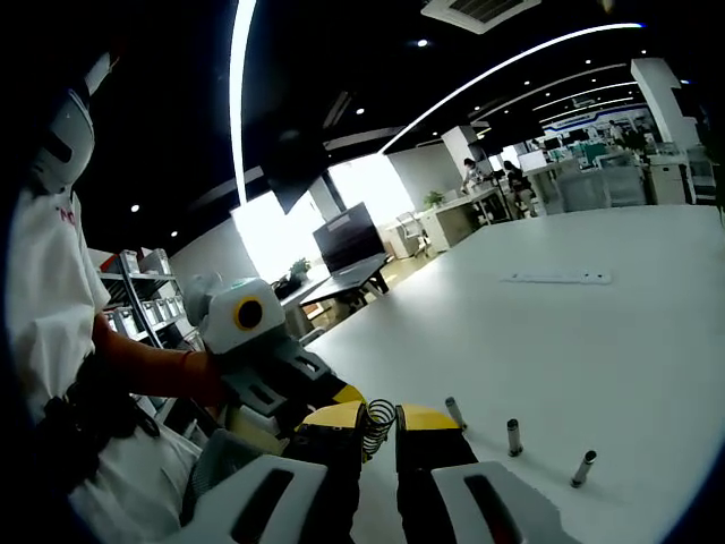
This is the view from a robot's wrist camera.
Estimate how far from the lens point (449, 239) is.

about 3.77 m

What distance is point (420, 314) from the camera at?

about 0.61 m

How far does point (410, 322) sit from point (313, 273)?

about 2.92 m

i need the depth for point (313, 273)

about 3.34 m

Of point (556, 342) and point (515, 193), which one is farther from the camera?

point (515, 193)

Work out how far point (410, 322) is from the camera's viewpoint.

about 0.60 m

Estimate the distance that separates point (231, 108) and point (420, 314).

about 2.11 m

